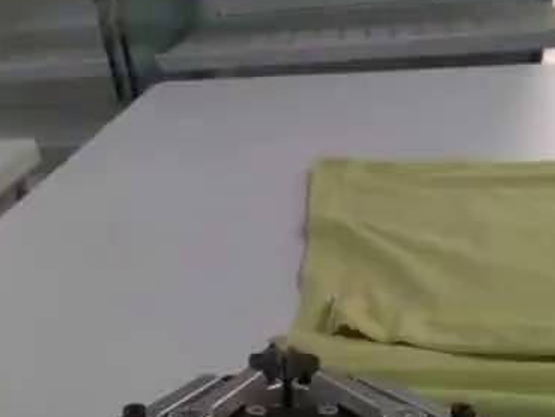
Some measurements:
Estimate the distance from the camera to point (26, 214).
Answer:
about 16.8 in
How far off is point (26, 214) from point (388, 300)?
Answer:
about 12.6 in
For this image, determine the depth of point (388, 300).
Answer:
about 11.3 in
Compute the depth of point (286, 30) in camera coordinates.
Answer:
about 48.7 in
From this vantage point, how far off is point (406, 270)?
Answer:
about 12.2 in
How much is the distance from point (286, 30) to point (257, 160)?
Answer:
about 33.5 in
What's the depth of point (257, 160) in this frame?
Answer:
about 18.8 in
